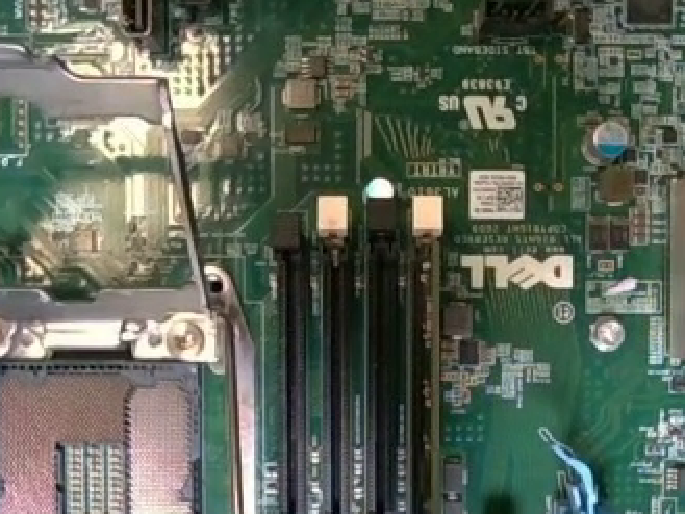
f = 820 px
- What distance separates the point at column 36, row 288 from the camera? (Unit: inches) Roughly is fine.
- 7 inches
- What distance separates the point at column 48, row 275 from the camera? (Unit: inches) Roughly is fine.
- 8 inches
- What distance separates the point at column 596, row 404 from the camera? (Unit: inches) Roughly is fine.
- 8 inches
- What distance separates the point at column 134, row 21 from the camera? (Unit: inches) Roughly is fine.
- 7 inches
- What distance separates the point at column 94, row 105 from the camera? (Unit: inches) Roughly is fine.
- 6 inches
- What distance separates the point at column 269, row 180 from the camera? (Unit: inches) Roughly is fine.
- 8 inches
